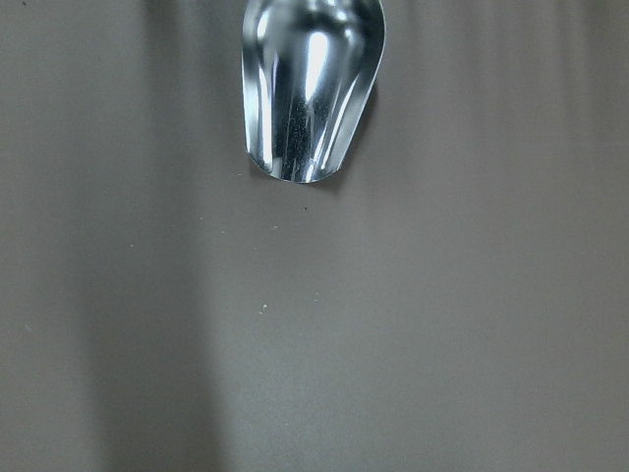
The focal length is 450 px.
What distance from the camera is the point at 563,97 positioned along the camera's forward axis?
14.25 inches

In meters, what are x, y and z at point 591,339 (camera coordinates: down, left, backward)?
(0.085, -0.223, -0.366)

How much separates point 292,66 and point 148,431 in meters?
0.287

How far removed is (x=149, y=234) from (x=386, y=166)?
7.32 inches

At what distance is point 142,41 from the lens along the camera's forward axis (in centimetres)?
33.5

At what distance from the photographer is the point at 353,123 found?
1.061 ft

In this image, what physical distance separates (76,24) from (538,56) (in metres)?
0.353

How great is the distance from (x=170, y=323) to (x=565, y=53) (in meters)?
0.373

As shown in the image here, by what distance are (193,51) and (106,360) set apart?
9.37 inches

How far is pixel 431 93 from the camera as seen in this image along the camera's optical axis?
35.3 centimetres

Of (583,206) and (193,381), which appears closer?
(193,381)

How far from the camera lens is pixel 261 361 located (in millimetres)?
345

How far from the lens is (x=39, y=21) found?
32.9cm

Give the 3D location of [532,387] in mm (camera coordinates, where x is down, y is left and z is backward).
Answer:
(123, -173, -363)

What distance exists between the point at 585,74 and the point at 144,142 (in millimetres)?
349

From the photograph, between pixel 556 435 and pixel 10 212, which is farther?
pixel 556 435

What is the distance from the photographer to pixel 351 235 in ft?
1.147

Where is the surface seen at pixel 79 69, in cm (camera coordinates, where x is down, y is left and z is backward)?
(-12.1, 17.3, -33.2)

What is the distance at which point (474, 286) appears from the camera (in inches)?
14.10

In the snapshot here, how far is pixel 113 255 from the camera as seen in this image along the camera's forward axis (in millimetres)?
335

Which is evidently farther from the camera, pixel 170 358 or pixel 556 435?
pixel 556 435
